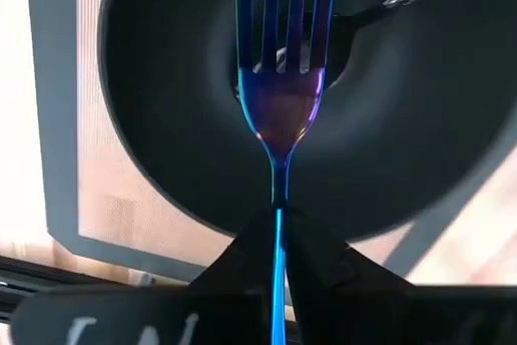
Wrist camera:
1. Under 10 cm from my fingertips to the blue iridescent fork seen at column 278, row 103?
Yep.
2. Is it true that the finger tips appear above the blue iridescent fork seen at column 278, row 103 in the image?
Nope.
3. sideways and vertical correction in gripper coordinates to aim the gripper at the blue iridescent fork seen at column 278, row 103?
Left 0.2 cm, then up 3.9 cm.
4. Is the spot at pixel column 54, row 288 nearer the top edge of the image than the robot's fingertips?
Nope.
